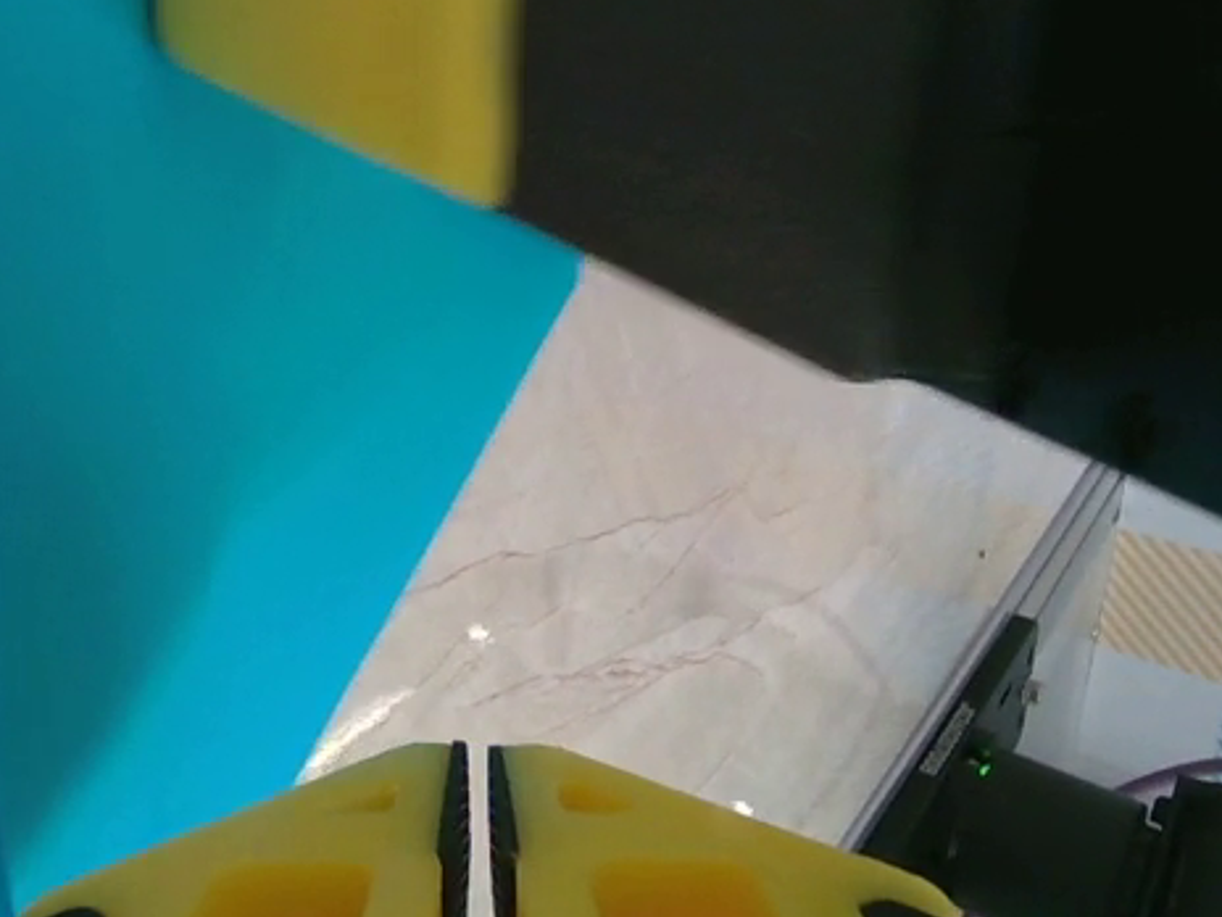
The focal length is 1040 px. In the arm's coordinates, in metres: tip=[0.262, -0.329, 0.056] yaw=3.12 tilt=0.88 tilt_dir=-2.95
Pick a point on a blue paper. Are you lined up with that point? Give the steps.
Blue paper: pixel (217, 359)
Going straight down, the gripper lands at: (211, 652)
Offset right in the image ≈ 0.003 m
Offset up in the image ≈ 0.033 m
Image right, in the arm's axes = (cos(yaw), sin(yaw)) = (cos(3.12), sin(3.12)) = (-1.000, 0.022)
Image up, in the arm's axes = (-sin(yaw), cos(yaw)) = (-0.022, -1.000)
Move = offset right × image right + offset up × image up = 0.003 × (-1.000, 0.022) + 0.033 × (-0.022, -1.000) = (-0.004, -0.033) m
Goal = tip + move = (0.262, -0.329) + (-0.004, -0.033) = (0.258, -0.362) m
Distance to move = √((-0.004)² + (-0.033)²) = 0.033 m
Lined up (within 0.02 m)? 0.033 ≥ 0.02, so no
